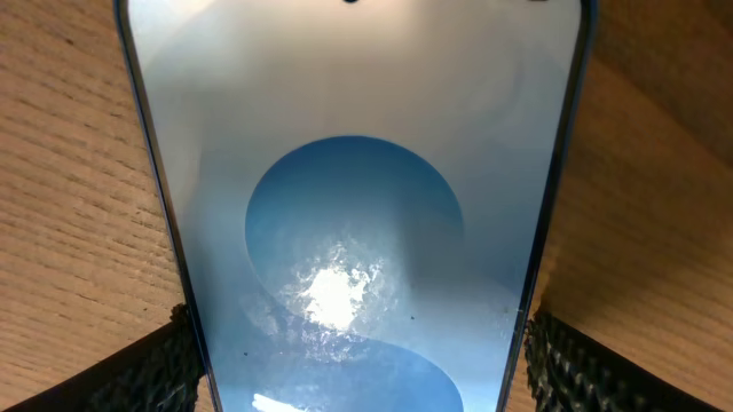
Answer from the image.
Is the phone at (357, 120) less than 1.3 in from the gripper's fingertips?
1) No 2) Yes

1)

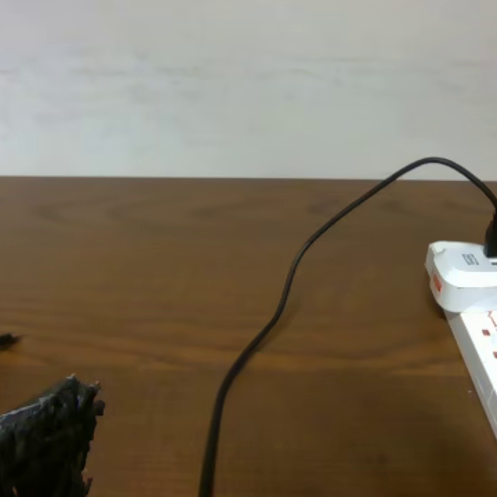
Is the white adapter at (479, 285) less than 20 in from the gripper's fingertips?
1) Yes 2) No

1)

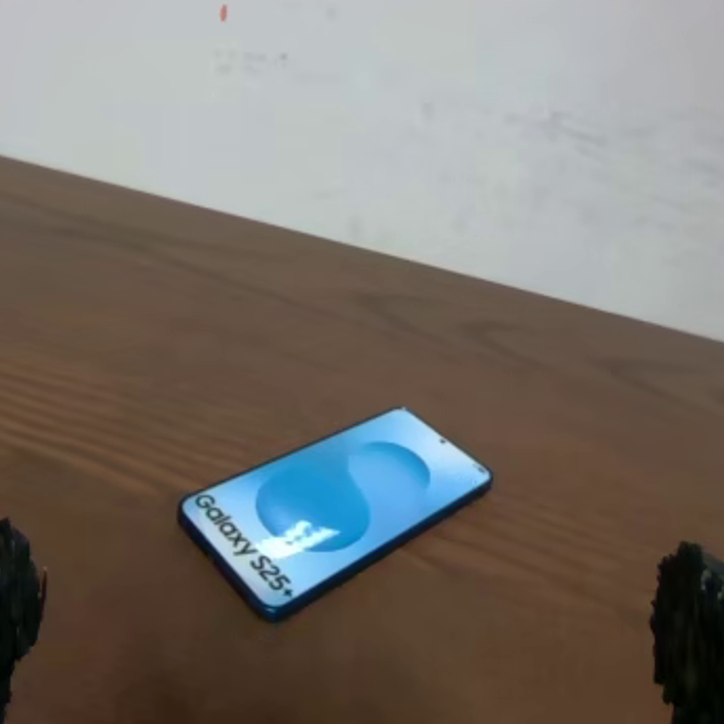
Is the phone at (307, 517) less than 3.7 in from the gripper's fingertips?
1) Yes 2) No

2)

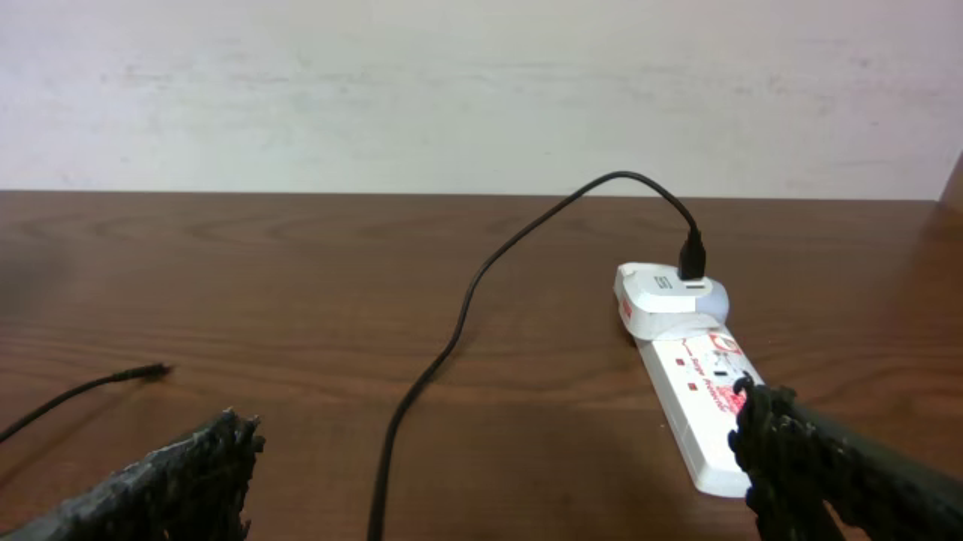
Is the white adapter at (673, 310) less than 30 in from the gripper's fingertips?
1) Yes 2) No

1)

